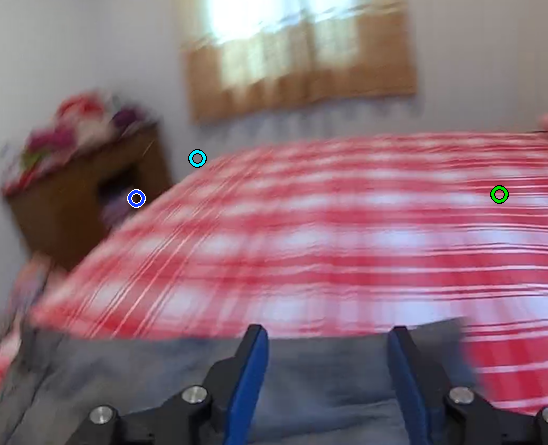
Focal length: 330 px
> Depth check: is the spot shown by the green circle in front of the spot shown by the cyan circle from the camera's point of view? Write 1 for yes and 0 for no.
1
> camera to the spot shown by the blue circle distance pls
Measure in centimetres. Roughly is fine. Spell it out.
two hundred six centimetres
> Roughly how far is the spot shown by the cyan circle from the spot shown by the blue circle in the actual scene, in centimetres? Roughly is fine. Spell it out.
fifty-one centimetres
